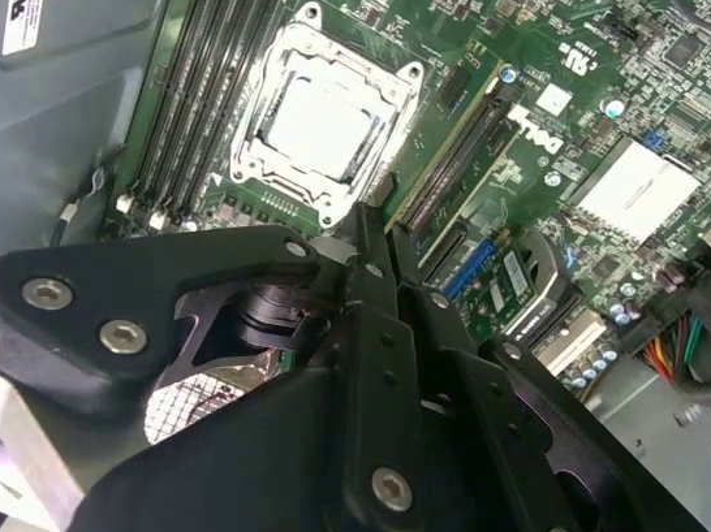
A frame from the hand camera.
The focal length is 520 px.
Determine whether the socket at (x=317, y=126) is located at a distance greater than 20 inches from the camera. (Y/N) N.
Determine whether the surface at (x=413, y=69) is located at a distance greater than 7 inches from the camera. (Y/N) Y.
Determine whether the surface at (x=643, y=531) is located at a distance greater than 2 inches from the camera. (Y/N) Y.
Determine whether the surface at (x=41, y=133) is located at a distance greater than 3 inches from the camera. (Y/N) Y.
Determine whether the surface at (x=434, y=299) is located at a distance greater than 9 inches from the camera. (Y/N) N.
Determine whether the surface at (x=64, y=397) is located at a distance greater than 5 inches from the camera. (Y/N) N.
